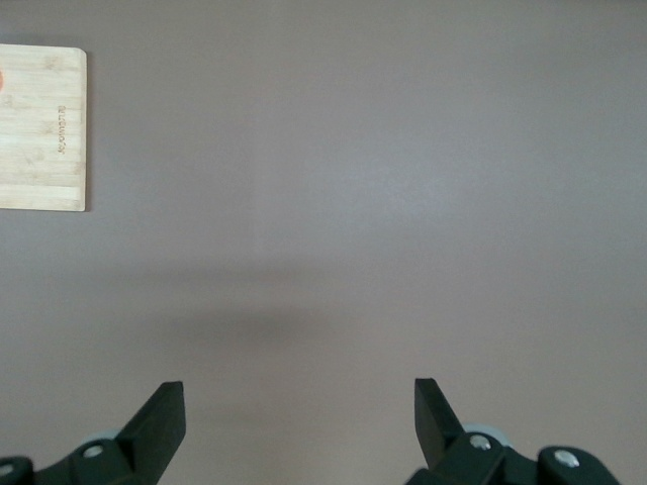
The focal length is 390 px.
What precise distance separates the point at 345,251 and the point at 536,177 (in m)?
0.308

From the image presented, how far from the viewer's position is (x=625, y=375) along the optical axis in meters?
0.600

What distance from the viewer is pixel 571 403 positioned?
60.4 cm

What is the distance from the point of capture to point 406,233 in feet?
1.941

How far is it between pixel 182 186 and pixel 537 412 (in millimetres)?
651

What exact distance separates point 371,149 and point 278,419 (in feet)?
1.452

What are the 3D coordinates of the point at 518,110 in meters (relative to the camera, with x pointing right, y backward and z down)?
(0.286, -0.578, -0.199)

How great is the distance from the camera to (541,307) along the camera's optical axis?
1.954ft

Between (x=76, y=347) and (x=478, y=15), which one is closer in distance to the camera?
(x=478, y=15)

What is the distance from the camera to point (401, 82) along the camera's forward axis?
57.8cm

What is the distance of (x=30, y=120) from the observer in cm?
57.6

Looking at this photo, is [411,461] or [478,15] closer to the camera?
[478,15]

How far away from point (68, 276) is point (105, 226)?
0.323 feet

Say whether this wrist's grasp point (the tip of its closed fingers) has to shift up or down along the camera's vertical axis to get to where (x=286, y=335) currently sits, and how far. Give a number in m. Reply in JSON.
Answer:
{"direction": "down", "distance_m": 0.082}

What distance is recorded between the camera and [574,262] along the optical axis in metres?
0.591

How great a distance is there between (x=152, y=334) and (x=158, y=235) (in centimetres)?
15.5

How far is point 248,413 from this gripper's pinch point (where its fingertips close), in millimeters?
506

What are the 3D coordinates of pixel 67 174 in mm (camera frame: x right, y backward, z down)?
(-388, -582, -105)

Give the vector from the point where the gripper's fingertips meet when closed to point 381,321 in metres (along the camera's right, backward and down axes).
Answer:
(0.096, -0.436, 0.059)

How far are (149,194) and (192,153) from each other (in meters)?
0.092

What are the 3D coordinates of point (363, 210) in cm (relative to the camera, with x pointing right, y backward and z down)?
(5.6, -59.1, -5.0)

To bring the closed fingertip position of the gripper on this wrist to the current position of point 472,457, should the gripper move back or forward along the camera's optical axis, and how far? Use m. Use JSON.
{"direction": "back", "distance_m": 0.063}

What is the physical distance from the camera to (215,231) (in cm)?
59.5

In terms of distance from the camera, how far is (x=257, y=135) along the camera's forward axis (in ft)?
1.921
